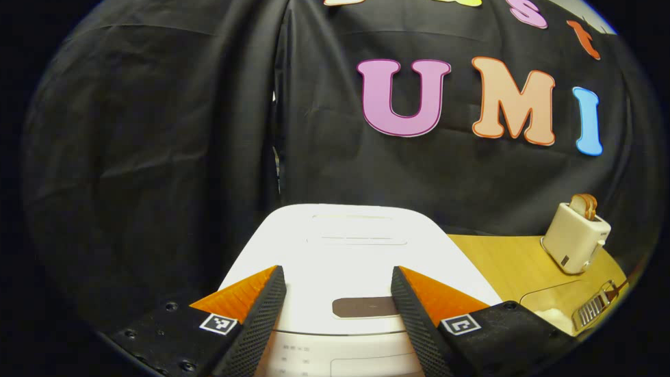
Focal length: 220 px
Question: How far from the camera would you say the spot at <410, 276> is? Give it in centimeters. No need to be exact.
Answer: Roughly 13 cm

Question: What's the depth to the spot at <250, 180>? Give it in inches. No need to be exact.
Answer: Roughly 26 in

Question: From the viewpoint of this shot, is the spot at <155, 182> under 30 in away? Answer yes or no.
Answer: Yes

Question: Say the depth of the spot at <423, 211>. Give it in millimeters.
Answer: Roughly 700 mm

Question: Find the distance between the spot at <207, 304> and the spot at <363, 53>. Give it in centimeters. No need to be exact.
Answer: Roughly 82 cm

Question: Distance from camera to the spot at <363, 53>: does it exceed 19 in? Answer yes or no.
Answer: Yes

